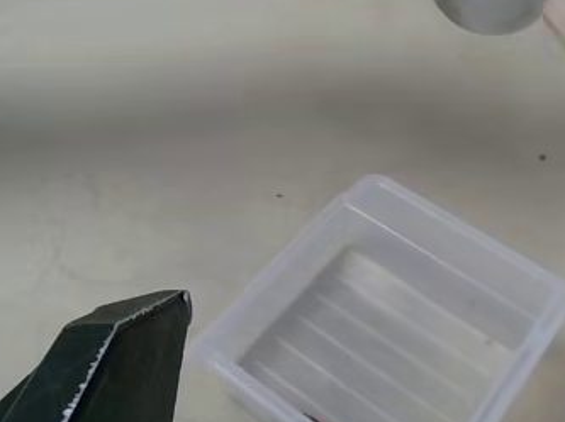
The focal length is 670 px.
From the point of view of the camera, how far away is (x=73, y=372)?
7.0cm

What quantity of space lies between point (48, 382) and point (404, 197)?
242mm

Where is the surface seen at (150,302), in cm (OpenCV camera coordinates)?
(-1.8, 1.3, 9.4)

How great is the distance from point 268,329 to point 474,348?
3.31 inches

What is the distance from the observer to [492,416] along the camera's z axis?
237 mm

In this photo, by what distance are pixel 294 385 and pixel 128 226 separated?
106 millimetres

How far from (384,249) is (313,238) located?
32 millimetres

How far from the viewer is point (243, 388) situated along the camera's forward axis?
0.816 ft

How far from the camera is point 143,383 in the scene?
0.083 m

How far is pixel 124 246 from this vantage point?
300 mm

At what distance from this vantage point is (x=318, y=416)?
0.252 metres

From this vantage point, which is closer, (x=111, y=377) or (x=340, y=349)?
(x=111, y=377)

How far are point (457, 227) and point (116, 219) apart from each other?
15.1 cm

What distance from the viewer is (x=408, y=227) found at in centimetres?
29.6

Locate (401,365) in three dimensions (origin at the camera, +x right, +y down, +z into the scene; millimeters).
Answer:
(47, 62, 262)

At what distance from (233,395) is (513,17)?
0.630ft

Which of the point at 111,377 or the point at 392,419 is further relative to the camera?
the point at 392,419

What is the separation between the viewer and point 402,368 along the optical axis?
262 millimetres

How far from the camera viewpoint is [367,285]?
28.6 cm

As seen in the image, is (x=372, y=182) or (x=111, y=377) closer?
(x=111, y=377)

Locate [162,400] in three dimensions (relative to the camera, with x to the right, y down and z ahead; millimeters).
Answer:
(-16, 26, 92)
